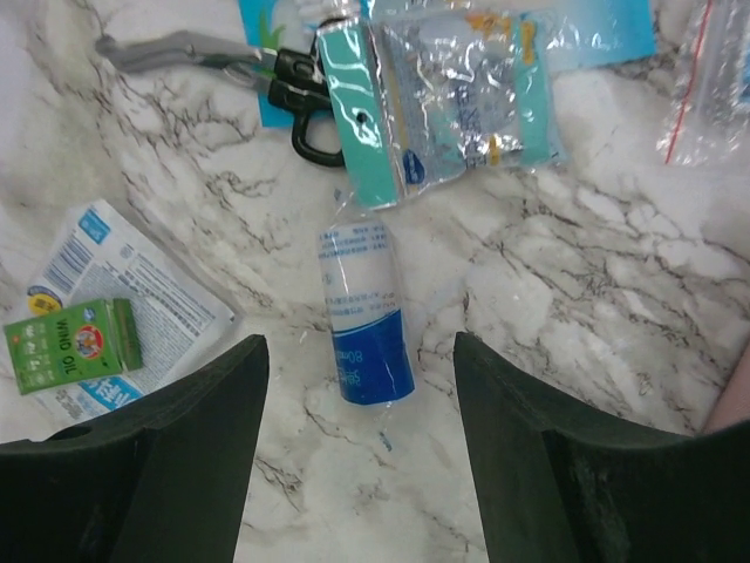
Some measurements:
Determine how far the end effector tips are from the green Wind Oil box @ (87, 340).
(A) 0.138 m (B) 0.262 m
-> A
